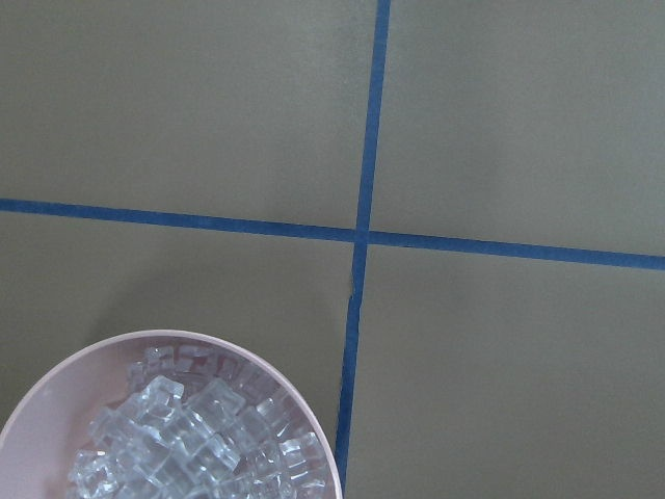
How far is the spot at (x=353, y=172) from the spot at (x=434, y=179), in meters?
0.062

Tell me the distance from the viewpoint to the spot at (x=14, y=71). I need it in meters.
0.385

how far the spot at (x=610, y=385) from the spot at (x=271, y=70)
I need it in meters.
0.348

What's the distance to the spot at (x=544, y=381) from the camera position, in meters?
0.352

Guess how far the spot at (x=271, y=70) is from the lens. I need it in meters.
0.377

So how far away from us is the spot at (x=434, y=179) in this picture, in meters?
0.366

